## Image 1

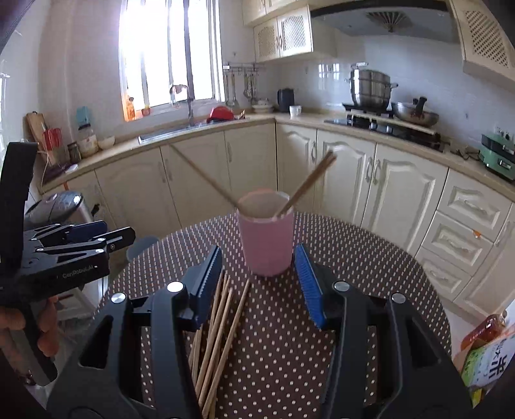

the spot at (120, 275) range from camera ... 0.287 metres
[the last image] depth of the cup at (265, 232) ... 0.252 metres
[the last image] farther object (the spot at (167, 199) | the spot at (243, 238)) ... the spot at (167, 199)
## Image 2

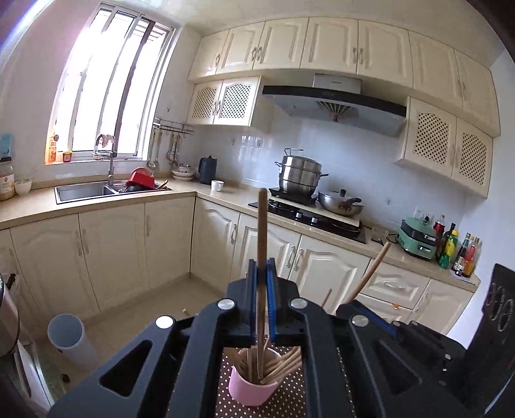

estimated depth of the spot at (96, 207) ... 0.742 metres
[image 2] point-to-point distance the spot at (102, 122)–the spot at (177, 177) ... 0.875 metres
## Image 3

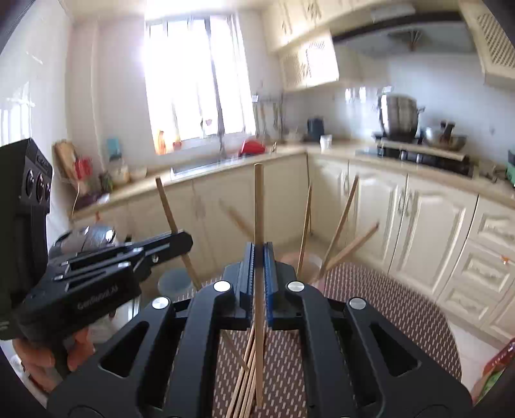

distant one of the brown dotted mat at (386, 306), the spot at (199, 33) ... the spot at (199, 33)
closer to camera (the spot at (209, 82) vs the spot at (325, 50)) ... the spot at (325, 50)
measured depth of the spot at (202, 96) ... 1.610 metres
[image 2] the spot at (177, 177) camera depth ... 1.685 metres
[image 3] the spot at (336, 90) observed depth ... 1.595 metres
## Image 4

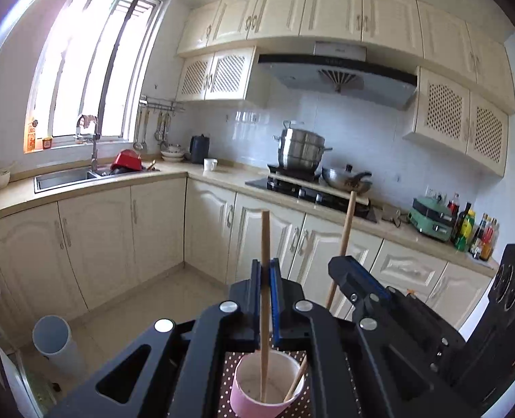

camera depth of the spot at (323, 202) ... 1.057 metres
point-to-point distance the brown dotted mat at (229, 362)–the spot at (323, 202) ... 0.919 metres
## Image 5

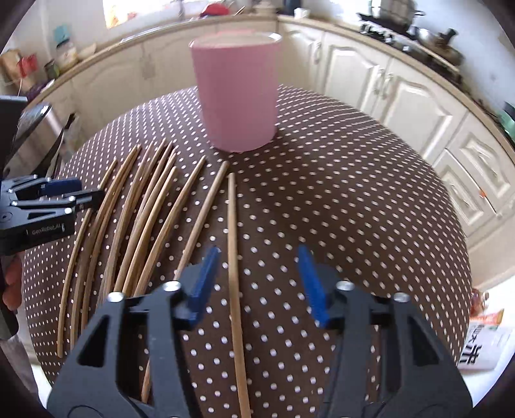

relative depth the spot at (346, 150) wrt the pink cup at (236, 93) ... 0.055 metres
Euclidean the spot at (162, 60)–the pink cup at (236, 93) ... 1.036 metres
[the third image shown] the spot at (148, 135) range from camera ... 1.386 metres
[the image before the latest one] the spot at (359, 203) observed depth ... 1.029 metres
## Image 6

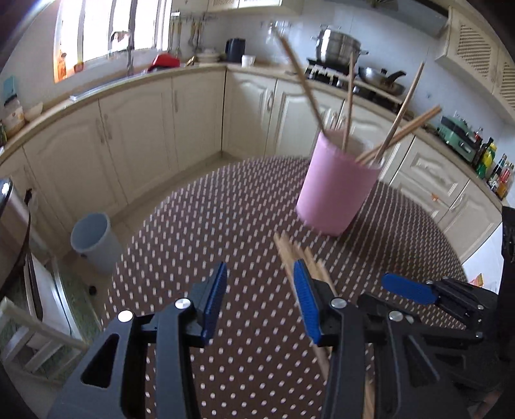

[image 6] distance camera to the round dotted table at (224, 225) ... 0.234 metres
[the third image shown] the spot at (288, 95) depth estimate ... 1.866 metres
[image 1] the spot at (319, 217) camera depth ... 0.426 metres
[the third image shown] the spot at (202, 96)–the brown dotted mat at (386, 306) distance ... 1.915 metres
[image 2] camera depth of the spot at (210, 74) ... 1.366 metres
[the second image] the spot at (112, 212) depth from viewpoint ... 0.834 metres
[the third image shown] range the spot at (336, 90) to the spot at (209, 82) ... 1.214 metres
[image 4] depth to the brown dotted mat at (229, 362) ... 0.279 metres
